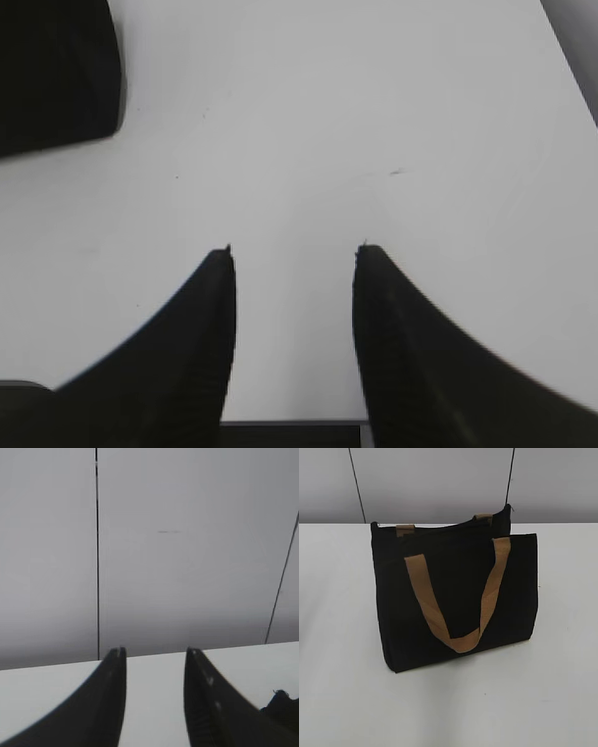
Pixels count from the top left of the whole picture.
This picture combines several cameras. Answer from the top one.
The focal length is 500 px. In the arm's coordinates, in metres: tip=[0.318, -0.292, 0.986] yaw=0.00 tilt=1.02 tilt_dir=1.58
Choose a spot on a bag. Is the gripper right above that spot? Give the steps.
Bag: pixel (35, 56)
Spot straight below the gripper: (297, 428)
Error right in the image ≈ -0.176 m
Error up in the image ≈ 0.223 m
Image right, in the arm's axes = (cos(yaw), sin(yaw)) = (cos(0.00), sin(0.00)) = (1.000, 0.000)
Image up, in the arm's axes = (-sin(yaw), cos(yaw)) = (0.000, 1.000)
Move = error right × image right + error up × image up = -0.176 × (1.000, 0.000) + 0.223 × (0.000, 1.000) = (-0.176, 0.223) m
Target = tip + move = (0.318, -0.292) + (-0.176, 0.223) = (0.142, -0.069) m
Length of the move = √((-0.176)² + 0.223²) = 0.284 m
Lined up (within 0.02 m)? 0.284 ≥ 0.02, so no
